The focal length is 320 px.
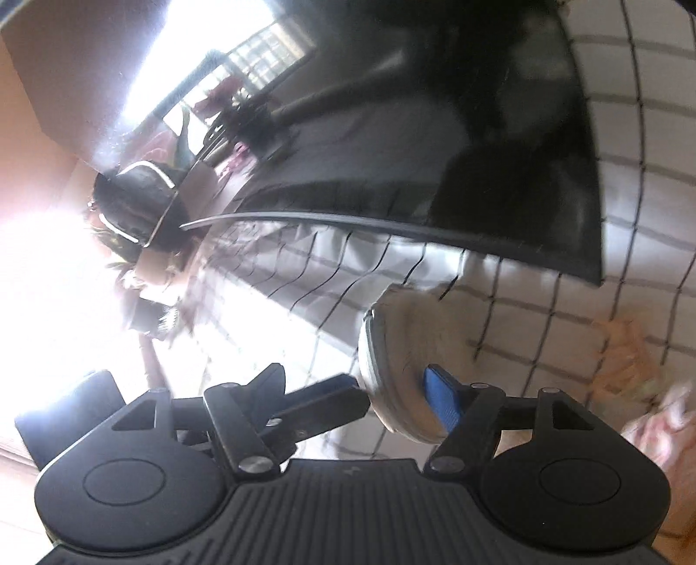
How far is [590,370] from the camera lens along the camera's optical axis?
0.544 feet

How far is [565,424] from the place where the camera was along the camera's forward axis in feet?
0.222

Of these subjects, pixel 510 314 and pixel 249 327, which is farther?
pixel 249 327

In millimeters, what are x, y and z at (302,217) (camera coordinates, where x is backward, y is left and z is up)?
(-263, 43, 65)

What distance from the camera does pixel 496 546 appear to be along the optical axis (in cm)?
3.6

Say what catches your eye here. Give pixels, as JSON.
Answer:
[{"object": "bright window", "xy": [261, 52]}]

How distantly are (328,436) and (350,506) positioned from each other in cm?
22.3

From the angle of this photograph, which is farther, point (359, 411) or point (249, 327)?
point (249, 327)

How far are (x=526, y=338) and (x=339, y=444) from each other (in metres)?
0.167

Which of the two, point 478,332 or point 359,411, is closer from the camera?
point 359,411

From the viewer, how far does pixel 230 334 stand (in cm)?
41.9

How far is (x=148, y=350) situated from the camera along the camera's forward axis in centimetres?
83.4

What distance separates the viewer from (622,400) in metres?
0.144

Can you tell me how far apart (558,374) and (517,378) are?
3.0 cm

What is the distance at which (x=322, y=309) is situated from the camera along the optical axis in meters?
0.288

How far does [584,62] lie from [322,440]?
1.102 ft

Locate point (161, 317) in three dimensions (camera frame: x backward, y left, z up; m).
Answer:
(-0.738, 0.502, -0.059)

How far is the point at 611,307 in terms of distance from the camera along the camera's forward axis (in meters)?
0.162
